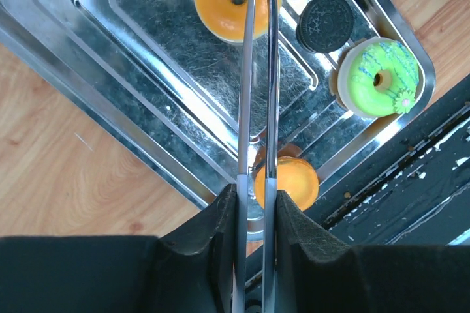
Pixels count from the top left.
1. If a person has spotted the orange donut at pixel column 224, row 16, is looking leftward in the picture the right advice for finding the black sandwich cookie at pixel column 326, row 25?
no
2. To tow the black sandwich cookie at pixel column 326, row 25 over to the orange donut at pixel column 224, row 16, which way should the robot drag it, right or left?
left
